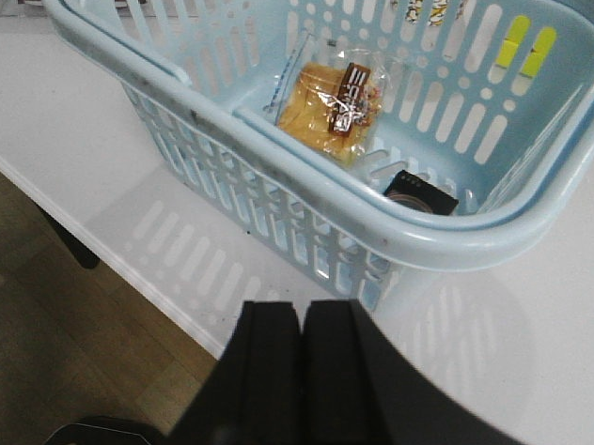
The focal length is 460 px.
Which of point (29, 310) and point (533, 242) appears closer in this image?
point (533, 242)

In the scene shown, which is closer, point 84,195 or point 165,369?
point 84,195

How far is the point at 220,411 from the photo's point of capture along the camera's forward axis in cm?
7.5

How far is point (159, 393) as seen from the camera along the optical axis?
3.658 ft

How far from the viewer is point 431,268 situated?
0.19m

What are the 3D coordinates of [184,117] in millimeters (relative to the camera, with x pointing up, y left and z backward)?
(53, 56, -231)

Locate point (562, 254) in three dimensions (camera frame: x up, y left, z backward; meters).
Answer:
(-0.027, -0.220, -0.389)

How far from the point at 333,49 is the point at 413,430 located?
1.326 ft

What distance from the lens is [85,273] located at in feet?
4.18

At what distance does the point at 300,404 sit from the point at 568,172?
172 millimetres

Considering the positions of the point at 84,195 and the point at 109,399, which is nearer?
the point at 84,195

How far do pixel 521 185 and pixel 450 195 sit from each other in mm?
178

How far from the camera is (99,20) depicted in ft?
0.85

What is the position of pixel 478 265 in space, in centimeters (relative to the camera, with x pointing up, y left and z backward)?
(-1.7, -7.4, -19.0)

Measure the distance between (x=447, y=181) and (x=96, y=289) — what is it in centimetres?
109.3

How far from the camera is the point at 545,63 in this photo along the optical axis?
30.6cm

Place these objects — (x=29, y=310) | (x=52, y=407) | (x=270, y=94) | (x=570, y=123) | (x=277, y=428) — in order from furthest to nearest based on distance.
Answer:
(x=29, y=310)
(x=52, y=407)
(x=270, y=94)
(x=570, y=123)
(x=277, y=428)

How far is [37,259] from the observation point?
1.30 metres

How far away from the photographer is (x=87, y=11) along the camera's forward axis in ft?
0.87

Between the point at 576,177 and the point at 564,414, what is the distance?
0.21 meters

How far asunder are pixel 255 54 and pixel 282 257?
0.21 m

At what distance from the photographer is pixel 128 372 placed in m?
1.14

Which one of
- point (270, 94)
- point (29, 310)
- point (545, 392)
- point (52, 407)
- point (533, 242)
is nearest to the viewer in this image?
point (533, 242)
